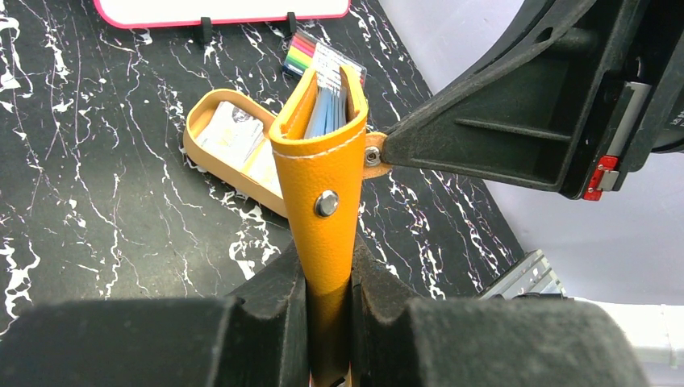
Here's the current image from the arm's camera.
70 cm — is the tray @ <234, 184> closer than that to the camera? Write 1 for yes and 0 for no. 1
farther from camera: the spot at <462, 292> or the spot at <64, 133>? Looking at the spot at <462, 292> and the spot at <64, 133>, the one further back is the spot at <462, 292>.
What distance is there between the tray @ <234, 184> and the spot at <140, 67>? The straight-line distance between the tray @ <234, 184> and the spot at <140, 67> is 19.0 cm.
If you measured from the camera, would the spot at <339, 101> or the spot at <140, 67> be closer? The nearer to the camera, of the spot at <339, 101> and the spot at <140, 67>, is the spot at <339, 101>.
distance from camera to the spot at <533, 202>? From where the picture was taken, the spot at <533, 202> is about 69.0 cm away.
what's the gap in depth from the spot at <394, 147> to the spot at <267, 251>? The camera's distance to the spot at <267, 251> is greater than its distance to the spot at <394, 147> by 25.7 cm.
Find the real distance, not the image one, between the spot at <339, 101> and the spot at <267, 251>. The spot at <339, 101> and the spot at <267, 251> sit about 33.4 cm from each other.
